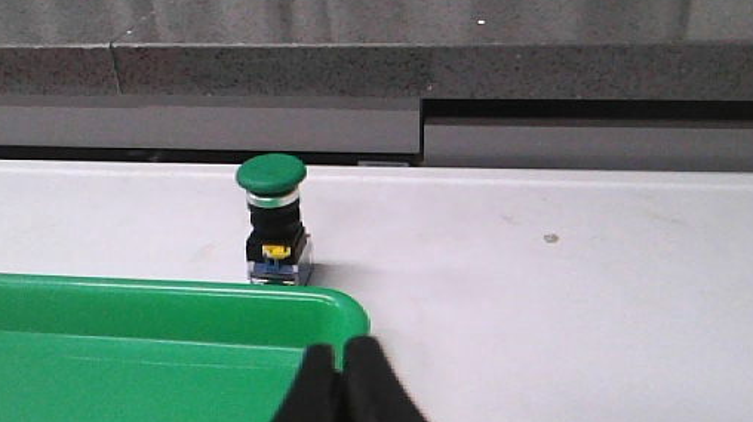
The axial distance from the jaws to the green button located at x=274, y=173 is 10.6in.
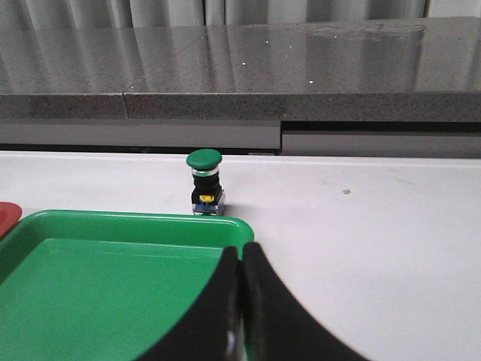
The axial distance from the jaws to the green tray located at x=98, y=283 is 7.4in.
